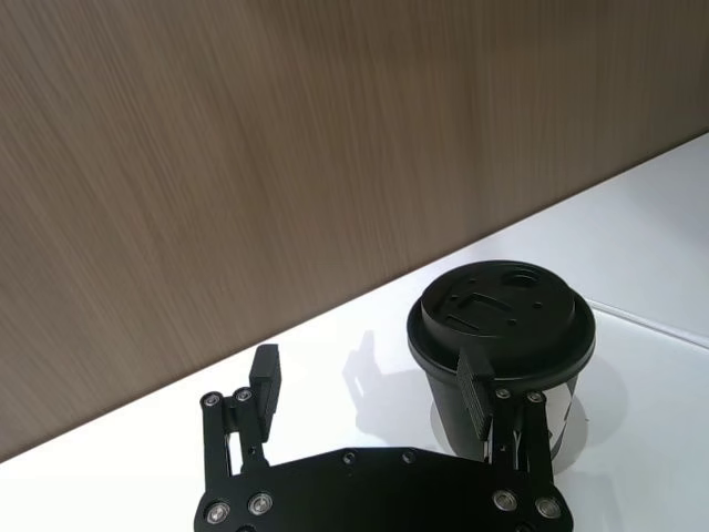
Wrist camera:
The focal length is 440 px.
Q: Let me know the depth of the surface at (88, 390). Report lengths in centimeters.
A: 34.9
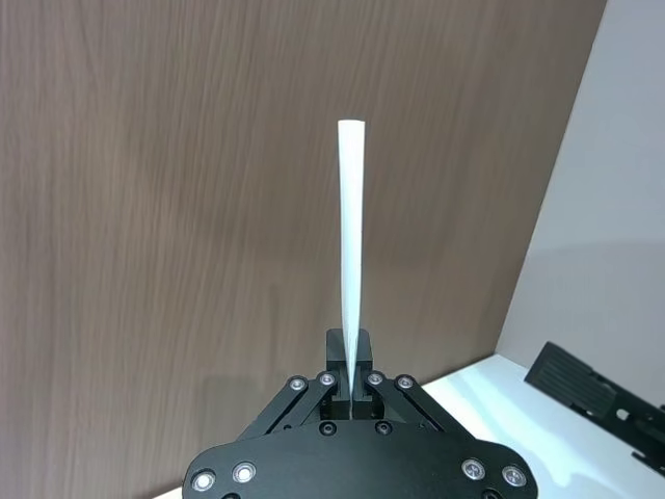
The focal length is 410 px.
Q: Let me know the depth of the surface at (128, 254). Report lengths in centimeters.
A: 25.1
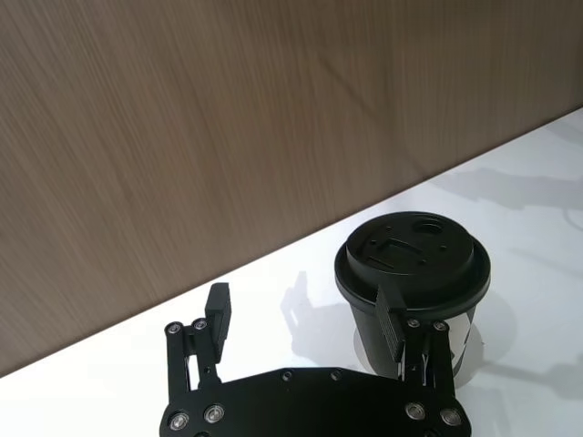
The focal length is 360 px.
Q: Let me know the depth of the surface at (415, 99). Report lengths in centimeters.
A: 43.6
